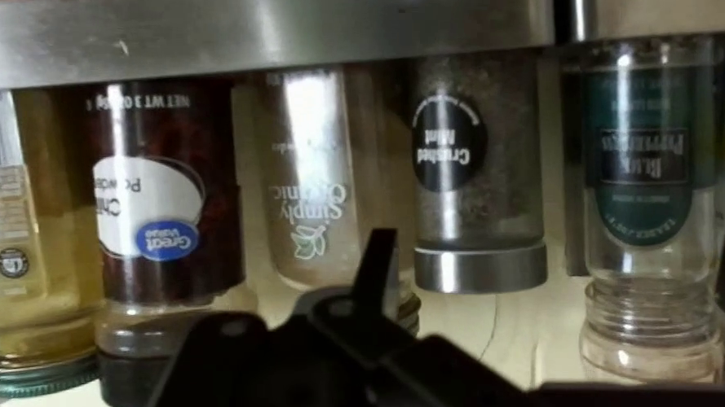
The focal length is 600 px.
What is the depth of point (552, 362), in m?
0.262
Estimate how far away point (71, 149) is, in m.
0.186
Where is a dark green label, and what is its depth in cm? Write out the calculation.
Location: (650, 103)
Opposite edges: (641, 69), (651, 245)
Apparent span = sqrt((651 - 641)^2 + (245 - 69)^2) = 176 px
Real span ≈ 5.6 cm
Depth = focal length * real span / apparent span = 600 * 5.6 / 176 = 19.1 cm
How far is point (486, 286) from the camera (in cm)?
18.4
